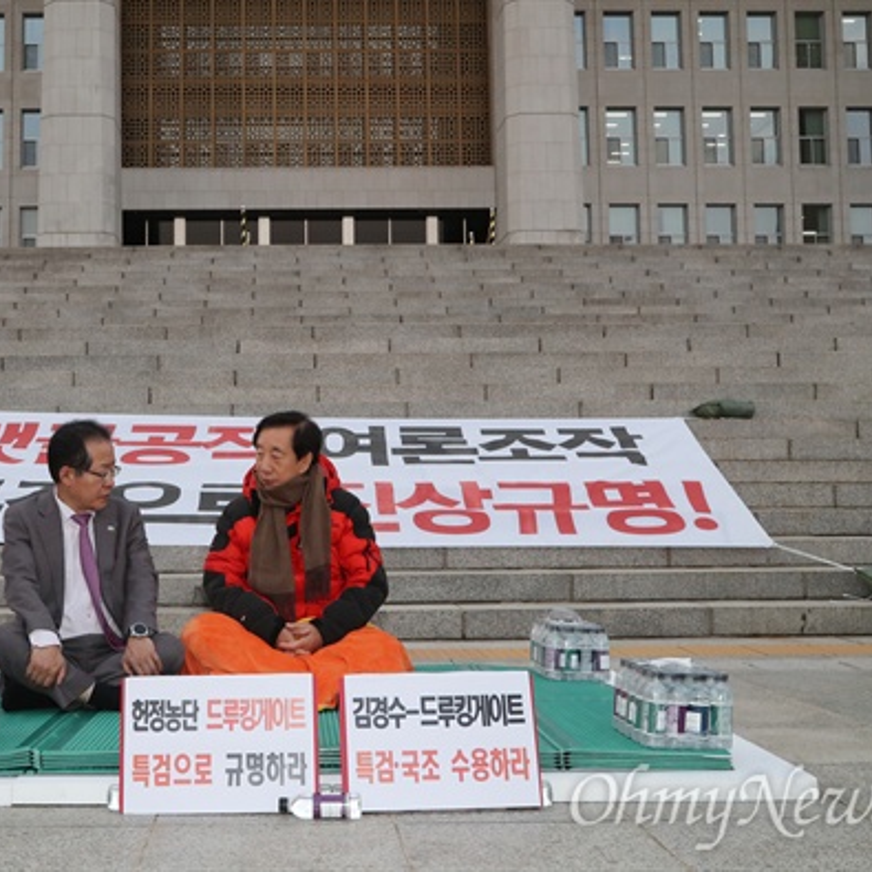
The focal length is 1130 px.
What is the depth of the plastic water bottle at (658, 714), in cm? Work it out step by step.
Edge pixels: (657, 677), (654, 744)
True size ~ 26.1 cm
Size in pixels = sqrt((657 - 654)**2 + (744 - 677)**2) = 67 px
Depth = focal length * true size / size in pixels = 1130 * 26.1 / 67 = 440.2 cm
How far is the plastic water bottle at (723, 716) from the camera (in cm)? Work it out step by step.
Edge pixels: (719, 672), (729, 751)
True size ~ 30.3 cm
Size in pixels = sqrt((729 - 719)**2 + (751 - 672)**2) = 80 px
Depth = focal length * true size / size in pixels = 1130 * 30.3 / 80 = 428.0 cm
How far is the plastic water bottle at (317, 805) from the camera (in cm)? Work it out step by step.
Edge pixels: (283, 806), (360, 807)
True size ~ 25.8 cm
Size in pixels = sqrt((360 - 283)**2 + (807 - 806)**2) = 77 px
Depth = focal length * true size / size in pixels = 1130 * 25.8 / 77 = 378.6 cm
